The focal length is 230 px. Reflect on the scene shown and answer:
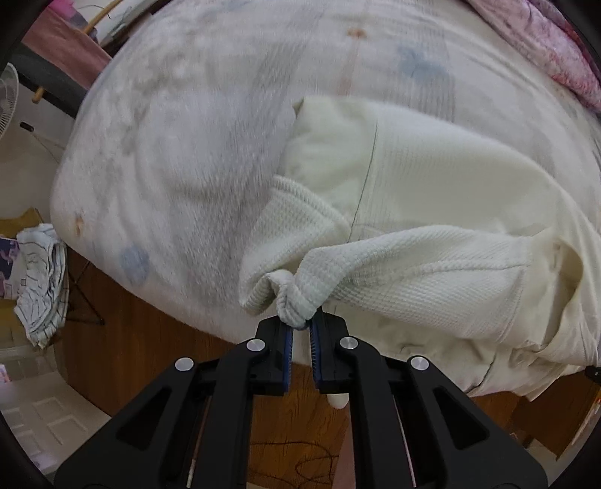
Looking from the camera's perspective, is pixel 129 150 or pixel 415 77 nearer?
pixel 415 77

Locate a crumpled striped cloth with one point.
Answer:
(40, 279)

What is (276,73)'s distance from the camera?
0.783ft

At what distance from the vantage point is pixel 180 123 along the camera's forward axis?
9.72 inches

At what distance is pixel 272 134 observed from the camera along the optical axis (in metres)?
0.231

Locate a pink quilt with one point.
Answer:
(544, 40)

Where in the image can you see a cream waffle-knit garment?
[413,179]

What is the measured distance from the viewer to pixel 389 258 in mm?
113

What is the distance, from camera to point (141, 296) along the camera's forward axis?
0.237m

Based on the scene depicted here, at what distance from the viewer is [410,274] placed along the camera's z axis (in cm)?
11.6

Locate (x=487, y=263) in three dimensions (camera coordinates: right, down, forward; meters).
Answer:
(0.130, 0.014, 0.120)

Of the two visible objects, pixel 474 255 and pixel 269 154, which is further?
pixel 269 154

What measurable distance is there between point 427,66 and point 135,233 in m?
0.454

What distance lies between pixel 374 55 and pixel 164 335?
105.0 centimetres

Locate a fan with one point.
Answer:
[6,98]

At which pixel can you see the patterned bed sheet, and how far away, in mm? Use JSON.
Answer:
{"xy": [179, 149], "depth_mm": 243}

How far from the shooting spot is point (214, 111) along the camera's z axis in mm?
243

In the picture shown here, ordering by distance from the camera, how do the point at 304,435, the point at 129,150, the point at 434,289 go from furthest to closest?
the point at 304,435, the point at 129,150, the point at 434,289

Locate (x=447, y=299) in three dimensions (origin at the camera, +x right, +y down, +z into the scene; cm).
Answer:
(9.0, 3.4, 11.6)

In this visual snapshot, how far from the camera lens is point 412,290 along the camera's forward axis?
115mm

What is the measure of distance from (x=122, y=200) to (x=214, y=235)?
16.8 cm

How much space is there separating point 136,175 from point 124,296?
33.94 inches
